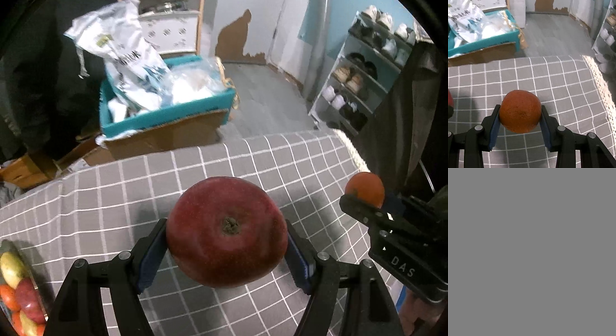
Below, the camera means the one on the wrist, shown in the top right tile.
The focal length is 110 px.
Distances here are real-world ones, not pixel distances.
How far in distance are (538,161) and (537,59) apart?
244 mm

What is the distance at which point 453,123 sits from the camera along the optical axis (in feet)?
0.635

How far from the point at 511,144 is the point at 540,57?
226mm

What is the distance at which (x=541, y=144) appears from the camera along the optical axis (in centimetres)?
19.7

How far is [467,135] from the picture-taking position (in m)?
0.059

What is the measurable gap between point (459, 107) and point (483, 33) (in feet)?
1.113

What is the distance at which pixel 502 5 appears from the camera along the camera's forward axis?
50.5 cm

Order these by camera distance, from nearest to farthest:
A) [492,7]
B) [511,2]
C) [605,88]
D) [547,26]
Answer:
[605,88] → [492,7] → [511,2] → [547,26]

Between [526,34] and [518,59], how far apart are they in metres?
0.842

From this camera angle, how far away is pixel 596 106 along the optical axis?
0.736 feet

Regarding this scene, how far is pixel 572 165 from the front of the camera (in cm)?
4.3

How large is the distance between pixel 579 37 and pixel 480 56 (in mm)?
1090

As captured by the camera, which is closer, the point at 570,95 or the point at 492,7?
the point at 570,95

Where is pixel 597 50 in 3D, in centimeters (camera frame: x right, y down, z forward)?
(69.8, -34.2, 93.4)

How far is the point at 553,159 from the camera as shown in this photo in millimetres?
178

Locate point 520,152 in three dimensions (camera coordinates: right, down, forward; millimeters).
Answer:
(-20, 141, 186)

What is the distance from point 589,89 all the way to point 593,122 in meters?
0.087

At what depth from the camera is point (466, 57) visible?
1.306 feet

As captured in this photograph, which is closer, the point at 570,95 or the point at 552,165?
the point at 552,165

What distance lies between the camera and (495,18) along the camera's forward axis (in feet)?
1.223

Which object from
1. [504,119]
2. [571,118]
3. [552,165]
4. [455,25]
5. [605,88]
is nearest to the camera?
[504,119]

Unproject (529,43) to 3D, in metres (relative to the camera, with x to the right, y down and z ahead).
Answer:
(-0.020, -0.370, 0.918)

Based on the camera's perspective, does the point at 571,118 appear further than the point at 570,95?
No
